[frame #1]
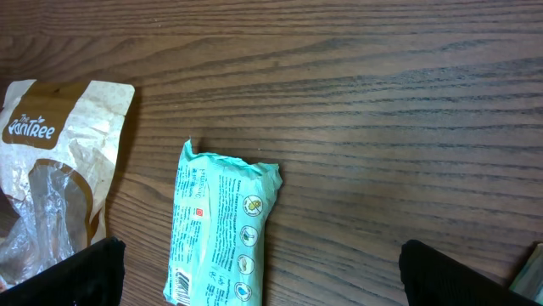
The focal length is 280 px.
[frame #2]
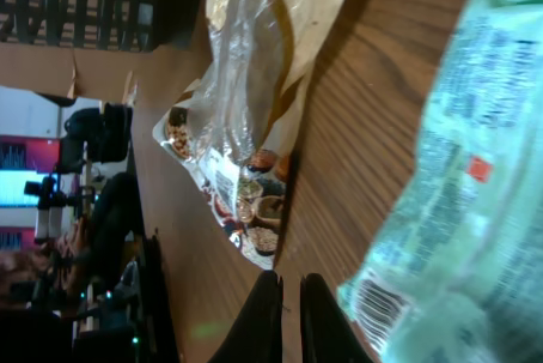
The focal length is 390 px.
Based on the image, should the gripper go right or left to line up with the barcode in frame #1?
left
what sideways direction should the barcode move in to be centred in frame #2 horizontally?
left
